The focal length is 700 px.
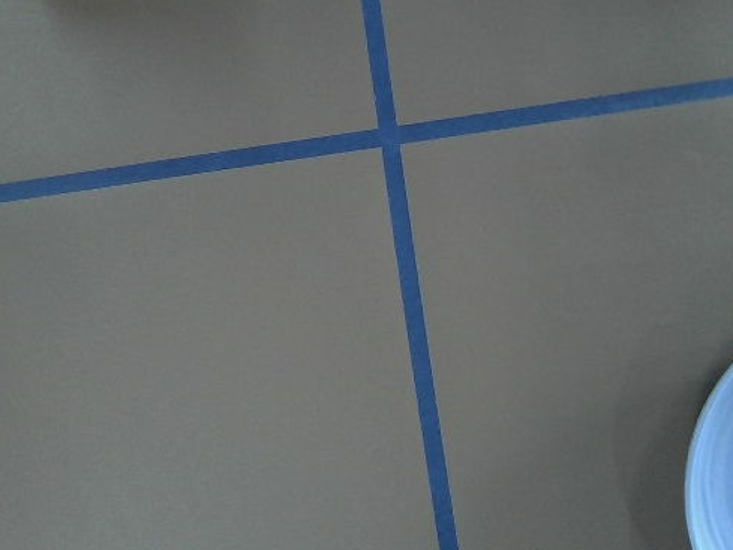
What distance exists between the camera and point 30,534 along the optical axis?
383mm

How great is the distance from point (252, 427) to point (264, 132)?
6.27 inches

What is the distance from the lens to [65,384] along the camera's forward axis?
1.248 feet

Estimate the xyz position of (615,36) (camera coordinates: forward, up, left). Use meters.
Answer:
(0.367, 0.127, -0.132)

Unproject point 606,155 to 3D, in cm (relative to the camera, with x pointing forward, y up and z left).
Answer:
(36.9, 6.4, -12.7)

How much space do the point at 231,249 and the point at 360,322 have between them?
80mm

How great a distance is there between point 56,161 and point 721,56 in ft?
1.18

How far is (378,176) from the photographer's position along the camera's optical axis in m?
0.37

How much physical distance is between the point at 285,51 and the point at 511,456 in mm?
248

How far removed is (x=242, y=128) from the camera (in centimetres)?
37.5

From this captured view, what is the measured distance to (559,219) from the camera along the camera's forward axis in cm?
37.0

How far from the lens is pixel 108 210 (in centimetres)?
37.8

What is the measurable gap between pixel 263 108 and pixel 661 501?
29.9 cm

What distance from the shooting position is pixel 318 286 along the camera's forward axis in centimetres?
37.5

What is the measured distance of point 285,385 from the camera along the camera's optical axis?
0.38 meters

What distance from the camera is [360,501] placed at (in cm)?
37.6

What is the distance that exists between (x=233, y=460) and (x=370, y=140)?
0.19 meters

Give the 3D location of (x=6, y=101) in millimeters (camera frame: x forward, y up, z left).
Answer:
(379, 95, 196)
